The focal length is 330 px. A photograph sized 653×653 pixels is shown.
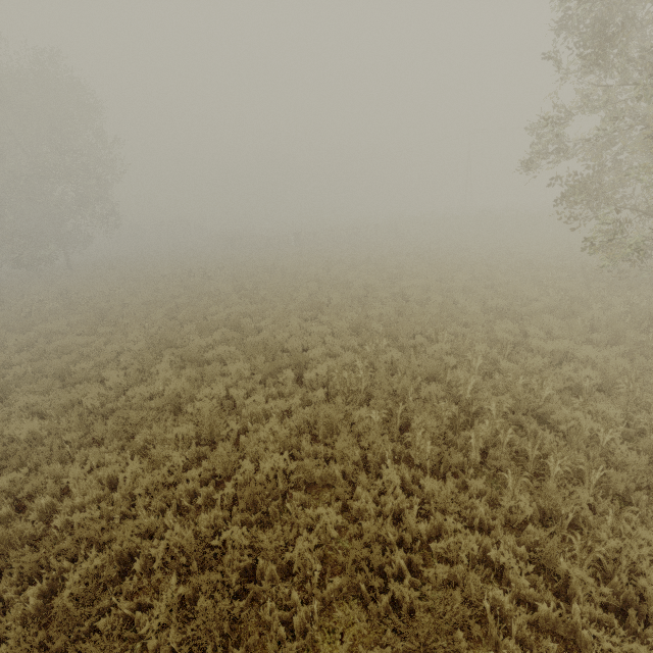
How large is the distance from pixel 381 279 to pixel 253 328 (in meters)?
8.13

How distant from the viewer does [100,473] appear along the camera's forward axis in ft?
19.6

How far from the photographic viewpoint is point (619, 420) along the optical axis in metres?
6.00

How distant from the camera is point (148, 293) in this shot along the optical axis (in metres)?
19.5

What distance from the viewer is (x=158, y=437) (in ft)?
22.0

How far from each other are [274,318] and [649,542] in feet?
37.1

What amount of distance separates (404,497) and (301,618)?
2.02 metres

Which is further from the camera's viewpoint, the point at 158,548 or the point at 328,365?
the point at 328,365

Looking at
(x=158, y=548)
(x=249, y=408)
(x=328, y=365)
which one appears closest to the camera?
(x=158, y=548)

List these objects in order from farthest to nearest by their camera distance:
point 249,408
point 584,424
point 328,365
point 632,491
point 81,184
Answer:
point 81,184 → point 328,365 → point 249,408 → point 584,424 → point 632,491

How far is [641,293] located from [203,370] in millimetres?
14743

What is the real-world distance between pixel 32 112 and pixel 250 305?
95.2 ft

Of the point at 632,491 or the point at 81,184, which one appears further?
the point at 81,184

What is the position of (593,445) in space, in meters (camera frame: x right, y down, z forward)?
(4.70, 2.09, 5.75)

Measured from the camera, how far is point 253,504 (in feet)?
17.3

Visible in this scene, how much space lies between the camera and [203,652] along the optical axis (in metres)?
3.70

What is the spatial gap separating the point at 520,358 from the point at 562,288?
7.46 meters

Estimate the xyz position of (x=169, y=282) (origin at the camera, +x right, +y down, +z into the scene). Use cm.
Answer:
(-983, -278, 2048)

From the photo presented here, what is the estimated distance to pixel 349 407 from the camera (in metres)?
6.78

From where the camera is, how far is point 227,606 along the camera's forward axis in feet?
12.1

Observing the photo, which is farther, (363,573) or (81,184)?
(81,184)

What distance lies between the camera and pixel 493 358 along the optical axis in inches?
340
